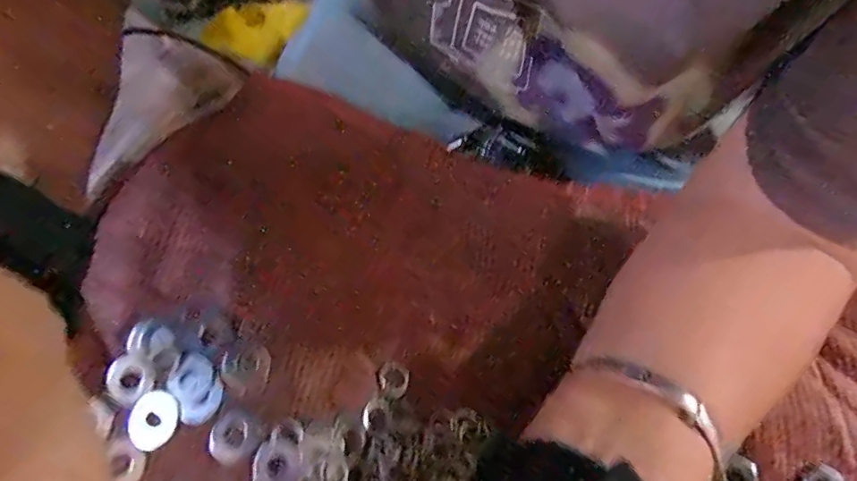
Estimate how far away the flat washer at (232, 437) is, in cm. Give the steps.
Edges: (253, 417), (215, 460)
Physical size: about 2.6 cm
Apparent size = sqrt((253 - 215)^2 + (460 - 417)^2) = 57 px
Focal length: about 520 px
Distance = focal length * physical size / apparent size = 520 * 2.6 / 57 = 23.7 cm
